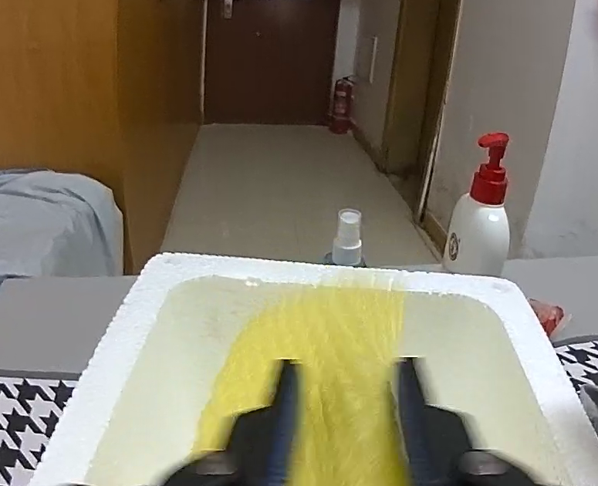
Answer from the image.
What's the z-distance of pixel column 108, row 211 from the camera? Round it. Use a full sentence.

From the viewpoint of this photo, pixel column 108, row 211 is 1.3 m away.

Depth estimate for pixel column 574, row 253, please. Round it. Use a full sentence.

From the viewpoint of this photo, pixel column 574, row 253 is 1.5 m away.

Please identify which of pixel column 454, row 237 and pixel column 592, row 482 is nearest the camera. Use a full sentence.

In this photo, of pixel column 454, row 237 and pixel column 592, row 482, the one closer to the camera is pixel column 592, row 482.

Estimate the distance that separates the white foam box near column 542, row 353 and pixel column 574, row 253. Round it. Use a full sentence.

Pixel column 574, row 253 lies at a distance from the white foam box near column 542, row 353 of about 1.6 m.

